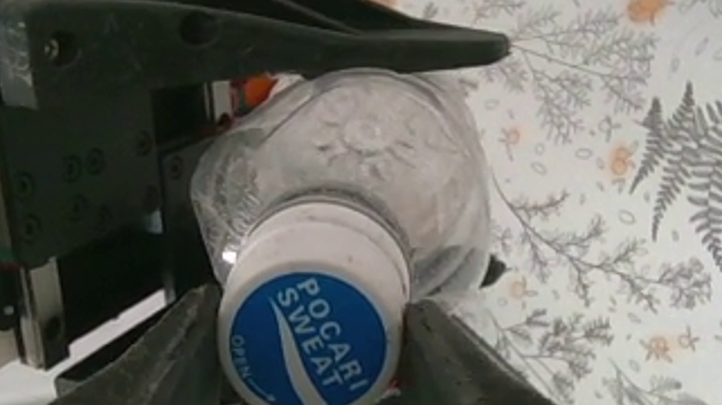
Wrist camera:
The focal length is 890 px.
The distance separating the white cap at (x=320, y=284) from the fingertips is 1.6cm.
